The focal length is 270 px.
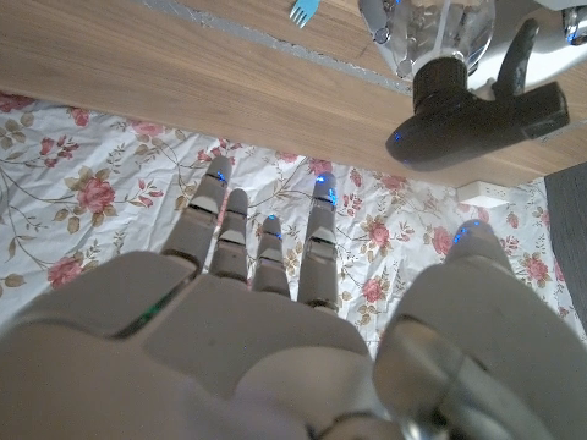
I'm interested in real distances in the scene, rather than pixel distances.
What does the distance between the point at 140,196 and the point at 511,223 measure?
40.93 inches

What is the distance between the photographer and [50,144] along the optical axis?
1.638 ft

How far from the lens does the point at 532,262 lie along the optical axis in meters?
0.800

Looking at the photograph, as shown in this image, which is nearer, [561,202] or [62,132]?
[62,132]

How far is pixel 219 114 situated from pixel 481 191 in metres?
0.740

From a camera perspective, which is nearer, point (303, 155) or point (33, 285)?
point (33, 285)

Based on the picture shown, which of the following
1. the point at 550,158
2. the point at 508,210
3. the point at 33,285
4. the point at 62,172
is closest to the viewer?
the point at 33,285

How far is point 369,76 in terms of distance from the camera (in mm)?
423

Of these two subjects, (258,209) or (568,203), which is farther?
(568,203)

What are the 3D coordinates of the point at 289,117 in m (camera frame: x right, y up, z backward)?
(-0.007, 0.178, -0.524)

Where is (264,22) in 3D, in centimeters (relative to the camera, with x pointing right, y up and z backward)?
(-3.4, 22.5, -34.9)

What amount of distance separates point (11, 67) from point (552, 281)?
1.299 meters

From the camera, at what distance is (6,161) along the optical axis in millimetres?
476

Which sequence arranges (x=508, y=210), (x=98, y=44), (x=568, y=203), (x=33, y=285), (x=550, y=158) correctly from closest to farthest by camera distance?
(x=98, y=44) < (x=33, y=285) < (x=550, y=158) < (x=508, y=210) < (x=568, y=203)

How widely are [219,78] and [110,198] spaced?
0.276 m

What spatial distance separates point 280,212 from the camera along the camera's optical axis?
1.981 ft

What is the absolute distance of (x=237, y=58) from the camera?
40.0 cm

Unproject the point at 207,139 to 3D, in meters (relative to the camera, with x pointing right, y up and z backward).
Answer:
(-0.178, 0.154, -0.589)

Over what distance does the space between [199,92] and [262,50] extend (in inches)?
5.43

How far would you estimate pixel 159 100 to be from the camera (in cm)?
49.0

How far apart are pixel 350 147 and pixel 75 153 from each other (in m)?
0.522

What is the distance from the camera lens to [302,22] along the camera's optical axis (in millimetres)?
340

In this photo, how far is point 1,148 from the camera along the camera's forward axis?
0.479 meters
